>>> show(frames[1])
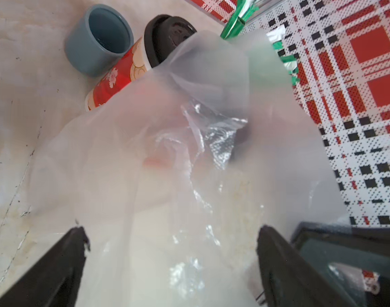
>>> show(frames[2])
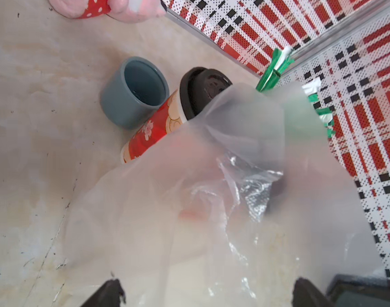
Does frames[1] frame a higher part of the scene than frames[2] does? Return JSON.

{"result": "no"}

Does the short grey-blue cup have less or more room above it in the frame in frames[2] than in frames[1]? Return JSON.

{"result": "more"}

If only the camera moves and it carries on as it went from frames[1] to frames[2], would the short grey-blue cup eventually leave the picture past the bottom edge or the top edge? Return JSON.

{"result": "the bottom edge"}

